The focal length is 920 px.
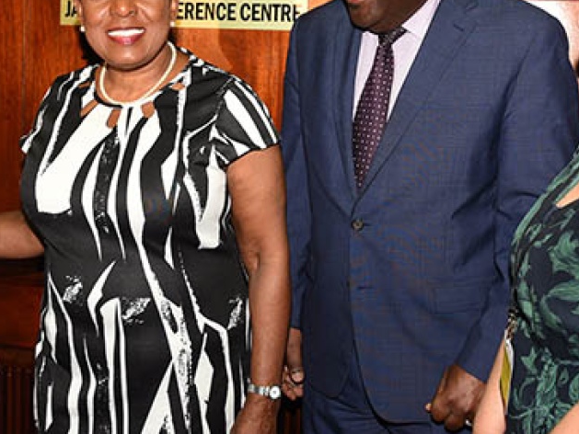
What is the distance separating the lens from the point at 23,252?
2163 mm

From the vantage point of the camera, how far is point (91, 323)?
1.89m

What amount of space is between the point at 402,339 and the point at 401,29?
672 millimetres

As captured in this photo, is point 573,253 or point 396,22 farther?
point 396,22

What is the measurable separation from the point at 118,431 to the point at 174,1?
938 millimetres

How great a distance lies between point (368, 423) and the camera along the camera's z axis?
6.89ft

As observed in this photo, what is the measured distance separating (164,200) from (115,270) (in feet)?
0.58

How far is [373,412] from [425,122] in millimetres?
661

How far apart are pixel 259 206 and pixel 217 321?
0.26m

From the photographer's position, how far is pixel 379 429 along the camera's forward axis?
2.10 metres

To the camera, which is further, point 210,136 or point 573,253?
point 210,136

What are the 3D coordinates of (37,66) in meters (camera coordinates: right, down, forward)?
(-0.79, -0.47, 2.85)

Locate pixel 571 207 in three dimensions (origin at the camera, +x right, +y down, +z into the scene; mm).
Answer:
(436, -16, 1453)

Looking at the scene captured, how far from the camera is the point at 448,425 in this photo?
197cm

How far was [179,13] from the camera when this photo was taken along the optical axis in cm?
269

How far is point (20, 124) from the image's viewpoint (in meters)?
2.89

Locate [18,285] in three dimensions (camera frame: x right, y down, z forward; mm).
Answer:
(-836, 212, 2819)

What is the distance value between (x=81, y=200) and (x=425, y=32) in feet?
2.66

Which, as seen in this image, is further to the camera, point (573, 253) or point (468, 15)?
point (468, 15)

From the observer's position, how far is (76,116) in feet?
6.52

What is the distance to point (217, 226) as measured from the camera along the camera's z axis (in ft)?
6.21
